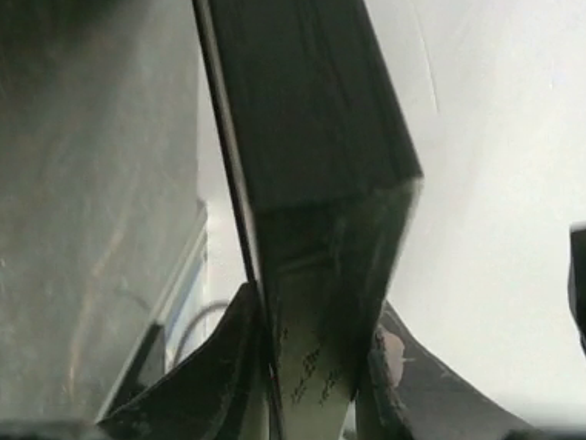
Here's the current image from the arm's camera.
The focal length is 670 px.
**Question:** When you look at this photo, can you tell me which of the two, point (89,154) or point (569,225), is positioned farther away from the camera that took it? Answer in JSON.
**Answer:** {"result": "point (569,225)"}

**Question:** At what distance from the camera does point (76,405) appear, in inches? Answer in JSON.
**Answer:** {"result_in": 18.0}

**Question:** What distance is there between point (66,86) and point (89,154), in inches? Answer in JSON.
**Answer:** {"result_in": 2.3}

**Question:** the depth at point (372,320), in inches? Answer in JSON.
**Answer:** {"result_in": 3.7}

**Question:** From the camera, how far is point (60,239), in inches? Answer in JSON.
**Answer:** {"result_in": 15.6}

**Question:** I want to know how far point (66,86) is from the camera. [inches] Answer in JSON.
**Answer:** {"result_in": 14.7}

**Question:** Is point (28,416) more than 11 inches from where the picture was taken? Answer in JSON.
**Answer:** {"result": true}

